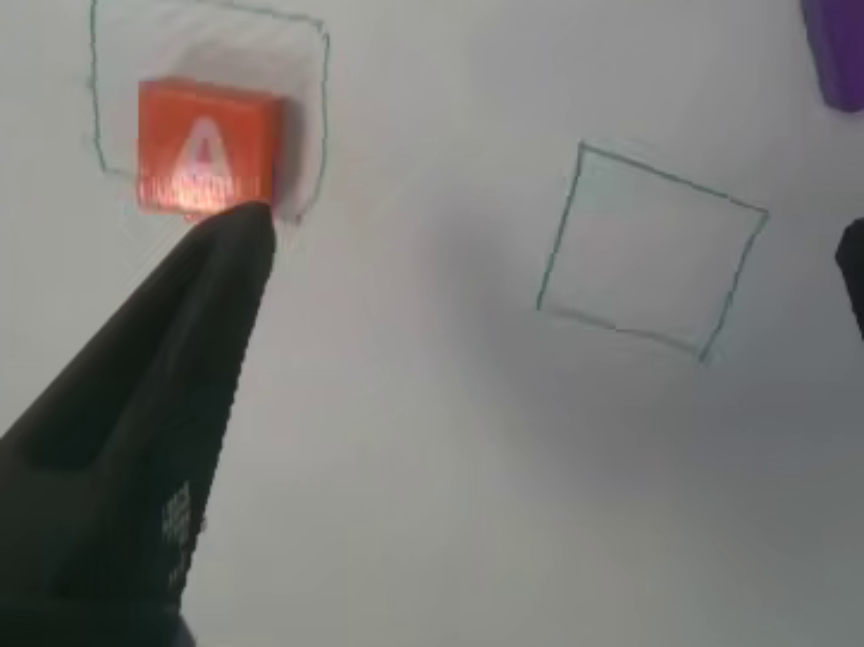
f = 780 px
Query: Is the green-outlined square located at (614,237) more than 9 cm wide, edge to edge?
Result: no
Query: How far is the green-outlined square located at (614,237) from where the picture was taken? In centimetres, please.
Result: 20.1 cm
